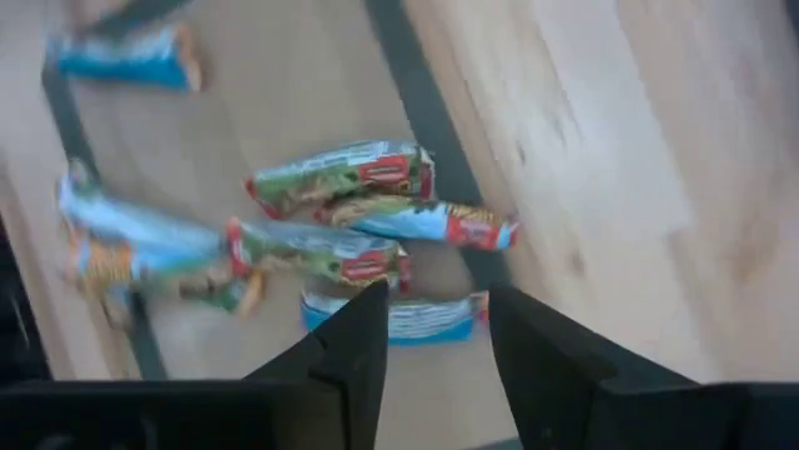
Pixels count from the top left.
Euclidean distance to the blue bar near (400, 316) from fingertips (inches): 5.8
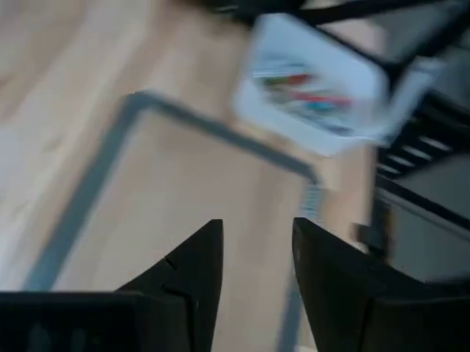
Euclidean distance to the red bars near (329, 100) from fingertips (inches): 17.1
